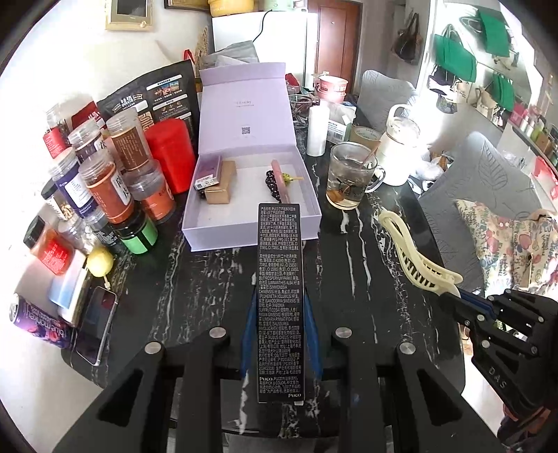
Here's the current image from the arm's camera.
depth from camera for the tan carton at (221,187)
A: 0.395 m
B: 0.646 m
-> A: 0.395 m
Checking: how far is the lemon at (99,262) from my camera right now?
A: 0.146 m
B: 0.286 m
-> B: 0.286 m
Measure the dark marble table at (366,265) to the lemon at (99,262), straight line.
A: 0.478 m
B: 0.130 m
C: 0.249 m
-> A: 0.478 m
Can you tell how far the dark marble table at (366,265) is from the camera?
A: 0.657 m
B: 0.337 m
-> B: 0.337 m
